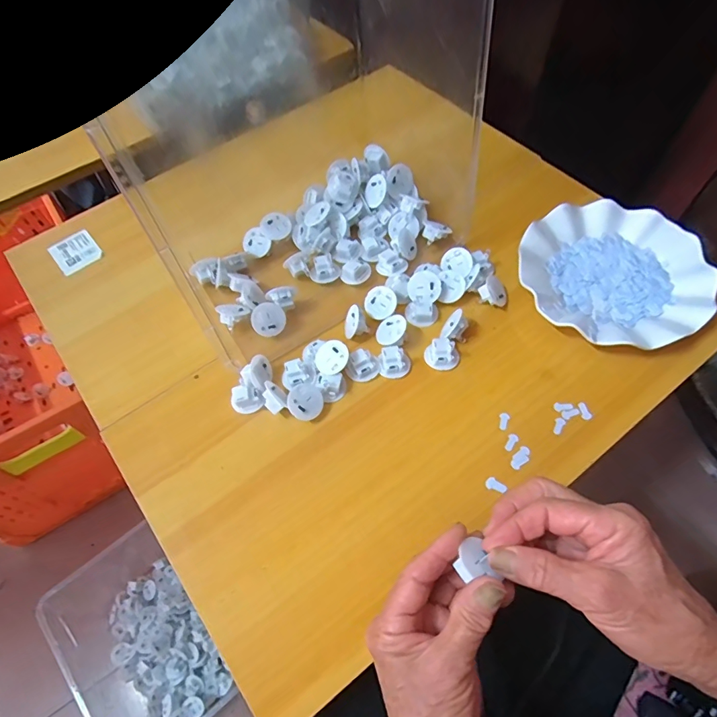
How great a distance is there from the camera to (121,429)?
0.388m

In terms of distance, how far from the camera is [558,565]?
0.243m

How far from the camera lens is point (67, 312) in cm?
47.4

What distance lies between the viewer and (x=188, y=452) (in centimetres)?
38.1

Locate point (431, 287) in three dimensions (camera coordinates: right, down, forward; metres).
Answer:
(0.072, -0.067, 0.449)

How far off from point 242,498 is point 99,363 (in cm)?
21.8

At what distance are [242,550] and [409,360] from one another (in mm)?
227

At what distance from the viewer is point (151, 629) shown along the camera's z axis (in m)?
0.674

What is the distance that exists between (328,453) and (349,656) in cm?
15.8

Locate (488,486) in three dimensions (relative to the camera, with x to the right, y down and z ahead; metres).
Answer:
(0.109, 0.109, 0.358)

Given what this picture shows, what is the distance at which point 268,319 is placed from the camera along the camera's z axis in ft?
1.414

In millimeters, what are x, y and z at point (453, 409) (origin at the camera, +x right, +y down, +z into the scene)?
(87, 49, 402)

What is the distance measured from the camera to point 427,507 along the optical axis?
346 millimetres

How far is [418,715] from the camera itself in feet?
0.742

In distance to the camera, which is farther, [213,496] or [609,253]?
[609,253]

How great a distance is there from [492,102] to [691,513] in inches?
32.30

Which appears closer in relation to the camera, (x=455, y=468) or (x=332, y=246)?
(x=455, y=468)

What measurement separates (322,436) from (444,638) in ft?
0.623

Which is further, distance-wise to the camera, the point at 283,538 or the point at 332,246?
the point at 332,246

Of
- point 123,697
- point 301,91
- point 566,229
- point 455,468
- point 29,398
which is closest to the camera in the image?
point 455,468

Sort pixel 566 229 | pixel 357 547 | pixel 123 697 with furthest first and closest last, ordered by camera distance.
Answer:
1. pixel 123 697
2. pixel 566 229
3. pixel 357 547

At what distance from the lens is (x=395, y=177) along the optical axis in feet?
1.629

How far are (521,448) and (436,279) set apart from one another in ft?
0.600
